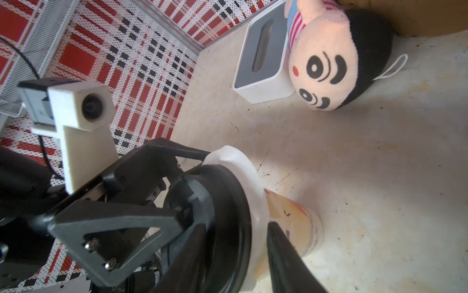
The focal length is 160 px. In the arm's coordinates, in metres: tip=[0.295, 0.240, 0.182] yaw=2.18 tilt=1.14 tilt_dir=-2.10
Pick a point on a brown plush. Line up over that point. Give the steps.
Brown plush: at (416, 17)
Spot straight below the gripper: (236, 237)
Gap right in the image: about 0.152 m
Gap up in the image: about 0.193 m
Image right, in the arm's axes = (cos(yaw), sin(yaw)) = (cos(2.18), sin(2.18)) = (-0.572, 0.820)
Image up, in the arm's axes = (-sin(yaw), cos(yaw)) = (-0.820, -0.572)
Move = gap right * image right + gap up * image up = 0.152 * (-0.572, 0.820) + 0.193 * (-0.820, -0.572) = (-0.245, 0.014) m
Goal = tip + move = (0.295, 0.240) + (-0.245, 0.014) = (0.050, 0.254) m
Distance to move = sqrt((-0.245)^2 + 0.014^2) = 0.245 m
Lined up already (within 0.02 m)? 0.245 >= 0.02, so no
